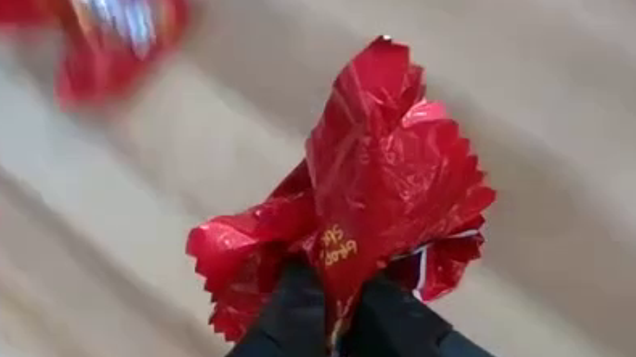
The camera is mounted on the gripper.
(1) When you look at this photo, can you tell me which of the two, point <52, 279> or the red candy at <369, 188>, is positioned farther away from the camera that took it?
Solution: Comparing how far point <52, 279> and the red candy at <369, 188> are from the camera, the farther is point <52, 279>.
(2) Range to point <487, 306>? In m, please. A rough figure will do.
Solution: In camera coordinates, point <487, 306> has a depth of 0.19 meters.
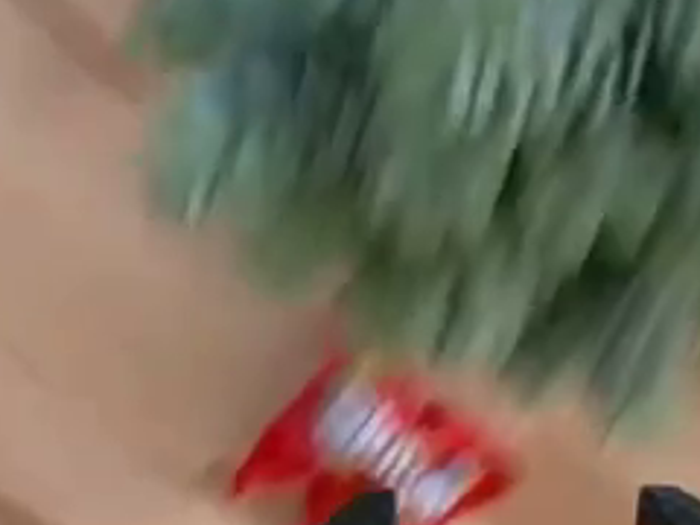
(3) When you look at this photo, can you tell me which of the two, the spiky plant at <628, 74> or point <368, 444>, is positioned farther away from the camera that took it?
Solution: Comparing how far the spiky plant at <628, 74> and point <368, 444> are from the camera, the farther is point <368, 444>.
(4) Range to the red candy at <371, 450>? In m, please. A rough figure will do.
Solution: In camera coordinates, the red candy at <371, 450> has a depth of 0.25 meters.
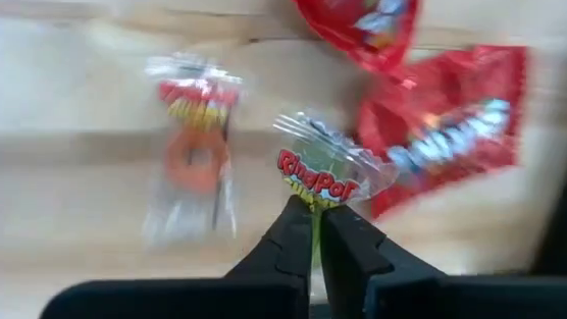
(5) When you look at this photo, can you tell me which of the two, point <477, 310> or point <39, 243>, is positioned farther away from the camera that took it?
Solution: Comparing how far point <477, 310> and point <39, 243> are from the camera, the farther is point <39, 243>.
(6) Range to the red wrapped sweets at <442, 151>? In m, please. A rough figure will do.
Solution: In camera coordinates, the red wrapped sweets at <442, 151> has a depth of 0.15 meters.
